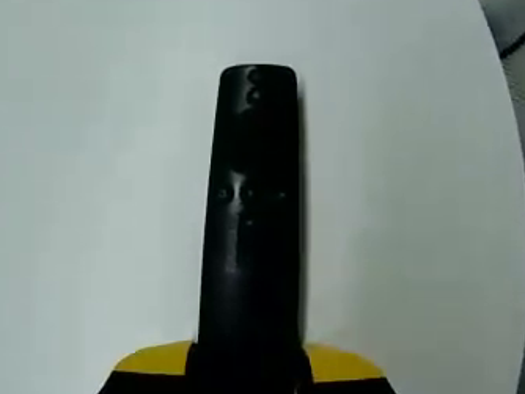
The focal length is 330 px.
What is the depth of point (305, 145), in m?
0.159
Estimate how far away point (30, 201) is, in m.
0.154
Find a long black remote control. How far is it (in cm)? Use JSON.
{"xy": [247, 349], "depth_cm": 10.8}
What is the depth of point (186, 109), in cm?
16.9
